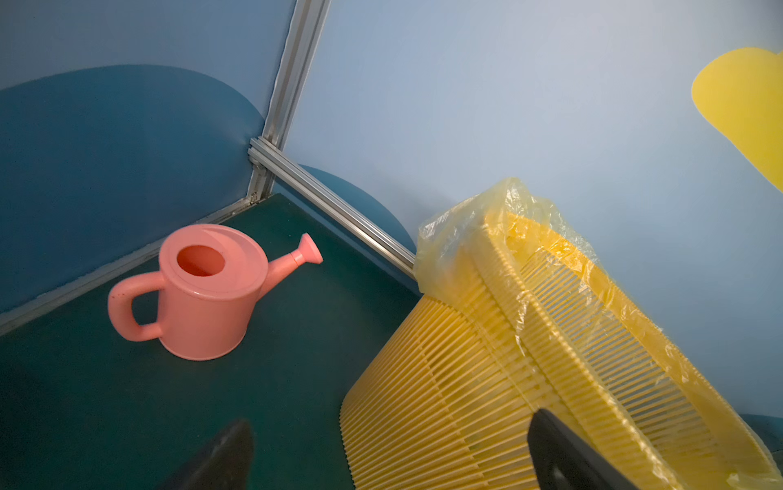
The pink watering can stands 12 centimetres high.
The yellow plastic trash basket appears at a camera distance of 21 centimetres.
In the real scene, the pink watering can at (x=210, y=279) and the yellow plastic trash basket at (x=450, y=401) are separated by 24 centimetres, point to point.
